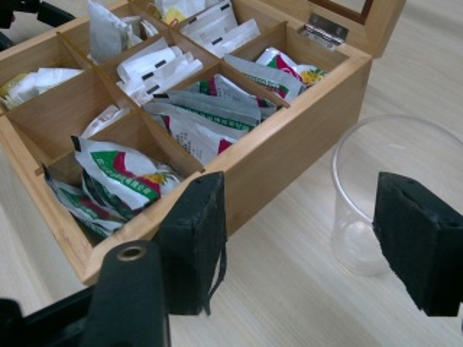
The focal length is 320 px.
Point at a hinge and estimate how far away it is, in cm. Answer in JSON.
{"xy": [323, 31], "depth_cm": 25.0}
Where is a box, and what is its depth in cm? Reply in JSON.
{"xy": [264, 162], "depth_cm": 20.5}
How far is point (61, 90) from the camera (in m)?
0.231
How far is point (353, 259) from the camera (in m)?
0.197
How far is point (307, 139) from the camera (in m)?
0.232
